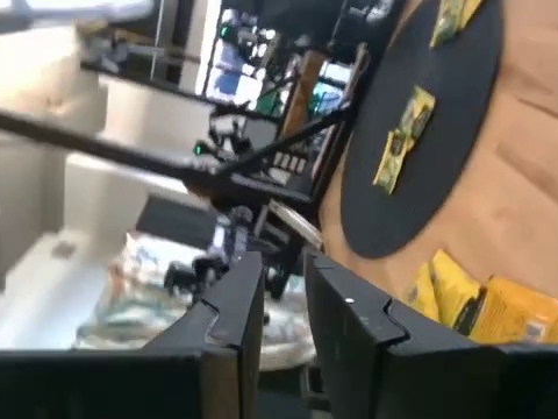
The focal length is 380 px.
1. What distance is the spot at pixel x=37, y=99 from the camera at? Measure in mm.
3250 mm
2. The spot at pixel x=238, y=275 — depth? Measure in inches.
3.4 in
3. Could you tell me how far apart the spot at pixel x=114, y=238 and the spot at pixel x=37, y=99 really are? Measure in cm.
171.8 cm
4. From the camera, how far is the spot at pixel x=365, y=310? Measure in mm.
73 mm
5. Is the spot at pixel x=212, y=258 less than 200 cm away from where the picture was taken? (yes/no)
yes
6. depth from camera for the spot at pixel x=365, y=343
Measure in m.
0.069 m
